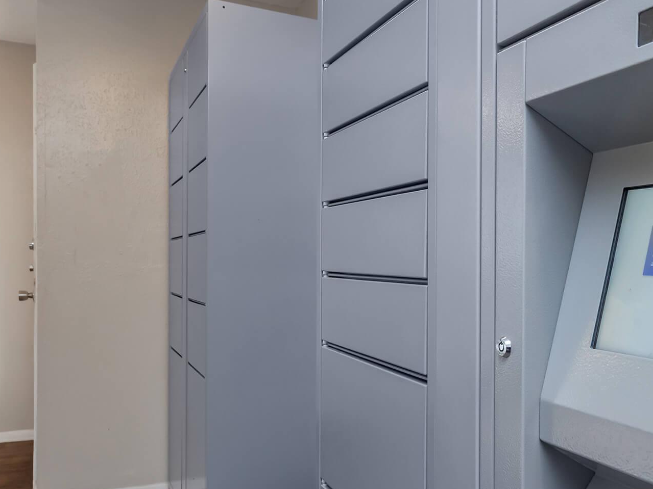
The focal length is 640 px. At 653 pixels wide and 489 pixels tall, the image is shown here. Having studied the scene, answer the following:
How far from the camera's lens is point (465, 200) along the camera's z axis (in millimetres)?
838

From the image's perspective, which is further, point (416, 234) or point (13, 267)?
point (13, 267)

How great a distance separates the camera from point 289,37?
100 inches

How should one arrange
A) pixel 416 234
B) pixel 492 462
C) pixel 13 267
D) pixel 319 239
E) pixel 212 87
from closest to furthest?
1. pixel 492 462
2. pixel 416 234
3. pixel 319 239
4. pixel 212 87
5. pixel 13 267

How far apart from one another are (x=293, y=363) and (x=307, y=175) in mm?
730

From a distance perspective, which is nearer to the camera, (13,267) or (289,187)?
(289,187)

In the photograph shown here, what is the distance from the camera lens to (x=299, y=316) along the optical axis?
252 centimetres

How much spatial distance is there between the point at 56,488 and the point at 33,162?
1.65 meters

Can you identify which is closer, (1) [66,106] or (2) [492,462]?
(2) [492,462]

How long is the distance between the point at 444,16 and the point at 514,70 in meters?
0.20

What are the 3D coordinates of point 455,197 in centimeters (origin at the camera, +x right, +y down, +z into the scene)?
(18, -6, 86)

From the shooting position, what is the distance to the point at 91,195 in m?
3.35

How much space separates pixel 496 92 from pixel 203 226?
6.13 ft

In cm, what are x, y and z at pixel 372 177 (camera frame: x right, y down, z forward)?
(9, -12, 115)

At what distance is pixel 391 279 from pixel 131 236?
2581 millimetres

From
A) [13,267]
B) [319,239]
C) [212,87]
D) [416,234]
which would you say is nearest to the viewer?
[416,234]

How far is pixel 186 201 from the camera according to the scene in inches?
115

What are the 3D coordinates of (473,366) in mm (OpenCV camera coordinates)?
(193, 160, 815)

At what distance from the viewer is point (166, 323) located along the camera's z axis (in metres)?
3.48

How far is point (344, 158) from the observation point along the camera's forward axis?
1.28m

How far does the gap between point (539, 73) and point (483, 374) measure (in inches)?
14.7

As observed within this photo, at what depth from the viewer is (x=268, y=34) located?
2519 mm

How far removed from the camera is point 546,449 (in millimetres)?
711
